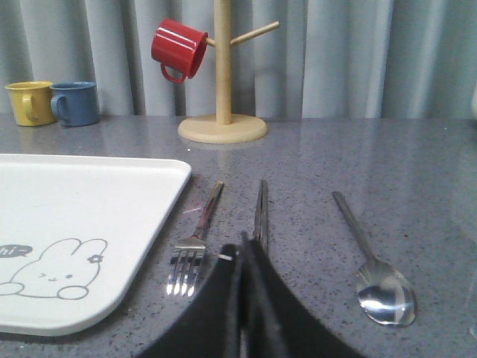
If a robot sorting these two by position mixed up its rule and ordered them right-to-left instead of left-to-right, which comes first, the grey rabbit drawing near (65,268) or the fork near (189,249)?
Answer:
the fork
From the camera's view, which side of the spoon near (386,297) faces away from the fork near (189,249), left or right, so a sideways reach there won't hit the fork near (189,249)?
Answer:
right
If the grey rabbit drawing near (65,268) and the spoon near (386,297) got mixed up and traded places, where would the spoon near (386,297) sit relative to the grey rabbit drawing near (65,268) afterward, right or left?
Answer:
left
